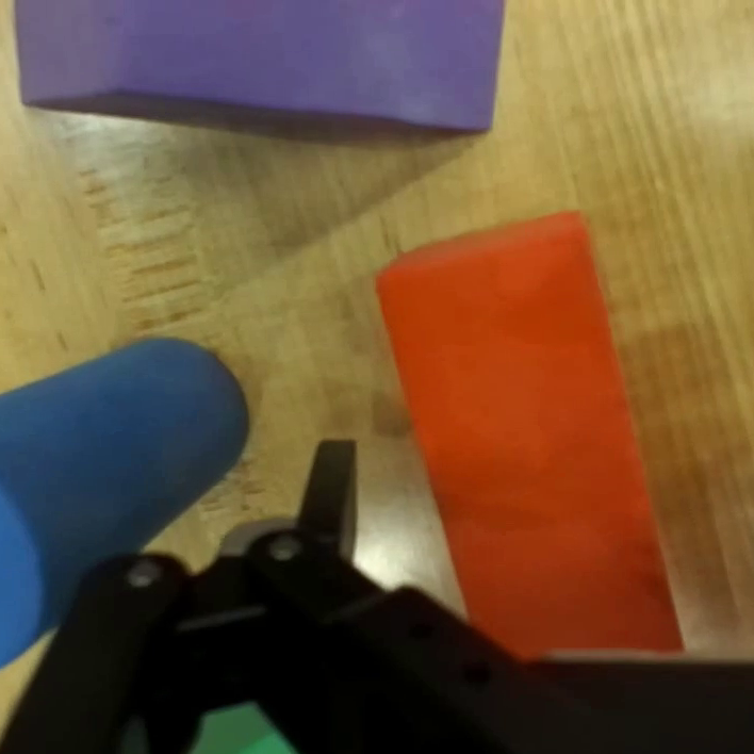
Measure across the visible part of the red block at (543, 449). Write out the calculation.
Physical size ≈ 3.6 cm
Edge pixels: (428, 477), (633, 428)
Apparent size = √((633 − 428)² + (477 − 428)²) = 211 px
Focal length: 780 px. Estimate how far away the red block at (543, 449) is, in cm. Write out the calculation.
Depth = focal length × physical size ÷ apparent size = 780 × 3.6 ÷ 211 = 13.3 cm
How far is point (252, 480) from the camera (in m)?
0.19
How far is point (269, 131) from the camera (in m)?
0.16
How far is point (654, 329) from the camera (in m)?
0.16
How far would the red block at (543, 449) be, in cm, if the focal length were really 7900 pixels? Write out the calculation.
Depth = focal length × physical size ÷ apparent size = 7900 × 3.6 ÷ 211 = 134.8 cm
